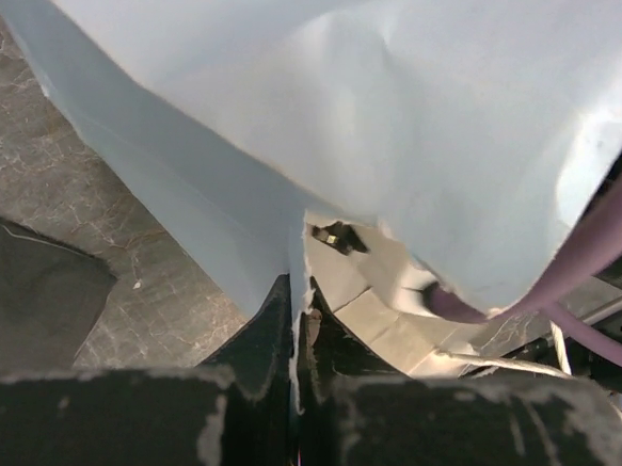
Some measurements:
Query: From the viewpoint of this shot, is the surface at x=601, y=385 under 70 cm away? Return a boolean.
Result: True
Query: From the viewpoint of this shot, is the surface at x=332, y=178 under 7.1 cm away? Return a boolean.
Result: False
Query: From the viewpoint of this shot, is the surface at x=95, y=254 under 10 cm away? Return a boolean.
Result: False
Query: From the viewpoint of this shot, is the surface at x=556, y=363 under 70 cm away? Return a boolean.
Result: True
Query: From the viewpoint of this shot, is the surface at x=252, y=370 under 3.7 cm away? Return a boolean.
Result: False
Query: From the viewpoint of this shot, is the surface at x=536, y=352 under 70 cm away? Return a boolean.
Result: True
